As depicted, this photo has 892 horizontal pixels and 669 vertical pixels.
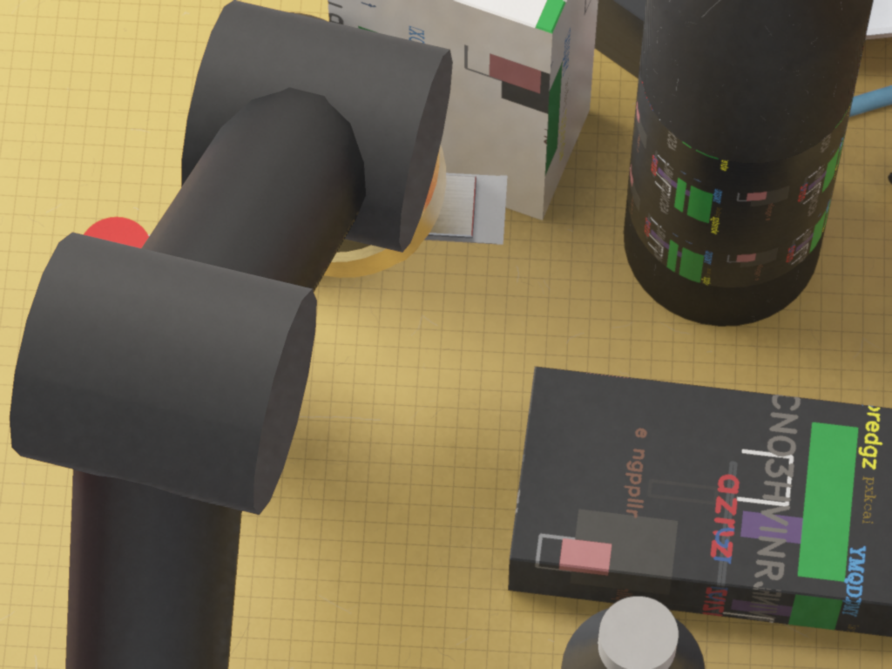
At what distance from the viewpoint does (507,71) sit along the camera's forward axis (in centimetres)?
149.1

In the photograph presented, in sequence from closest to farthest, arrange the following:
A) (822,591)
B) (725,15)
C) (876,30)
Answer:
(725,15), (822,591), (876,30)

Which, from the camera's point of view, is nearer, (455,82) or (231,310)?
(231,310)

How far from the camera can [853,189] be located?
5.275 feet

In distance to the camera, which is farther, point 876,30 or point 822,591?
point 876,30

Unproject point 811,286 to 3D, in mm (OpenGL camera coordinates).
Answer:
(162, 21, -1587)

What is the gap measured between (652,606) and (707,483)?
147 mm

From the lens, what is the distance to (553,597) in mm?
1526

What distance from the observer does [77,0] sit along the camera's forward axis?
1.65 m

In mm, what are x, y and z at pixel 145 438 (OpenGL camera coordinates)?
(-88, -31, -1054)

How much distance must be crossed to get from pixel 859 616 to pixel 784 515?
0.05m

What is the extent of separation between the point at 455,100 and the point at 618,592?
0.725ft

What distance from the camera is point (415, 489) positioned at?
1546 millimetres

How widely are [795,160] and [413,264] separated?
218 mm

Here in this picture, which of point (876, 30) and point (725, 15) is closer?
point (725, 15)

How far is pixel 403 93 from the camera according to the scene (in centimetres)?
117.4

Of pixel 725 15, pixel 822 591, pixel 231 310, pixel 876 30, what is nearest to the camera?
pixel 231 310

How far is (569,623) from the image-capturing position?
4.989 ft

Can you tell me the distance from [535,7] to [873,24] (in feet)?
0.77

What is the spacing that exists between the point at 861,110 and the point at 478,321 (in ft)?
0.66

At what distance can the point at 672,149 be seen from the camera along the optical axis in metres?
1.46

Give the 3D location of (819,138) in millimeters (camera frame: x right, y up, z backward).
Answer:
(150, 79, -1439)

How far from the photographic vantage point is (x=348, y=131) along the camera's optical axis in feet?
3.83
